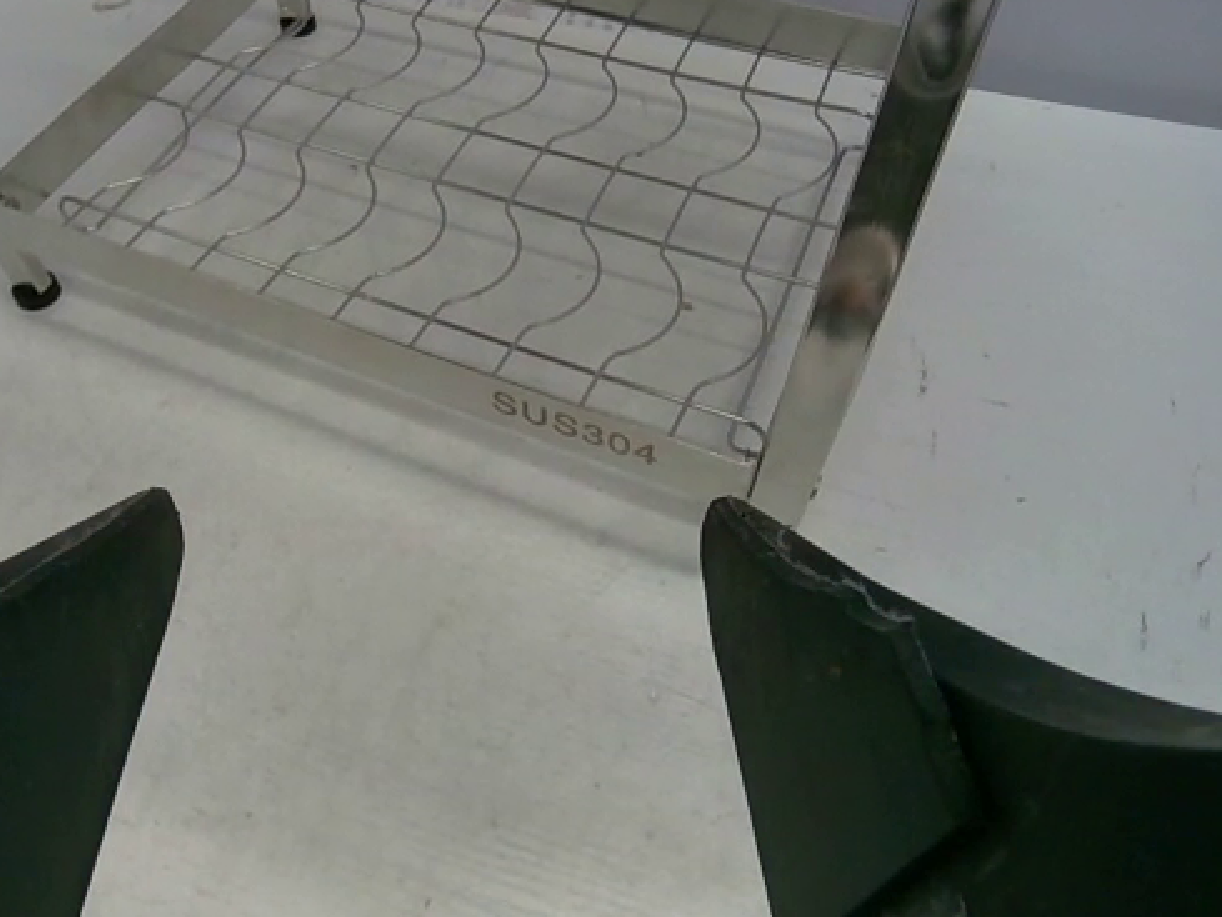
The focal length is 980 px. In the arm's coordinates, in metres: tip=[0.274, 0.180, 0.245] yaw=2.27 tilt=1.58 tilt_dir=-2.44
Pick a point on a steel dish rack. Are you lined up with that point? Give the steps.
Steel dish rack: at (586, 203)
Where the gripper would land if lowered straight down: (511, 896)
Error right in the image ≈ 0.044 m
Error up in the image ≈ 0.335 m
Image right, in the arm's axes = (cos(yaw), sin(yaw)) = (cos(2.27), sin(2.27)) = (-0.644, 0.765)
Image up, in the arm's axes = (-sin(yaw), cos(yaw)) = (-0.765, -0.644)
Move = error right · image right + error up · image up = 0.044 · (-0.644, 0.765) + 0.335 · (-0.765, -0.644) = (-0.285, -0.182) m
Goal = tip + move = (0.274, 0.180) + (-0.285, -0.182) = (-0.011, -0.002) m
Distance to move = √((-0.285)² + (-0.182)²) = 0.338 m
Lined up (within 0.02 m)? 0.338 ≥ 0.02, so no
